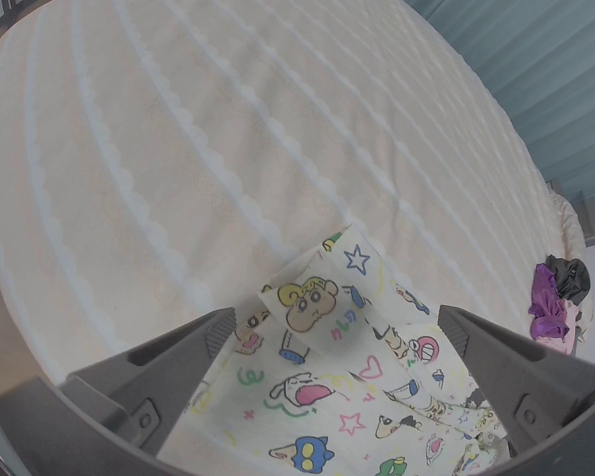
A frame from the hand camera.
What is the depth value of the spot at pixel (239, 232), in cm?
Roughly 18.7 centimetres from the viewpoint.

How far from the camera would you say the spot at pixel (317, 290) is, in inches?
That's 6.7 inches.

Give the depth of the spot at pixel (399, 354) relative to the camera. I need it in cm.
18.0 centimetres.

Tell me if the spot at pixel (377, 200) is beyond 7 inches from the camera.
Yes.

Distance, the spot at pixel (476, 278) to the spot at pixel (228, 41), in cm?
They're about 51.4 centimetres apart.

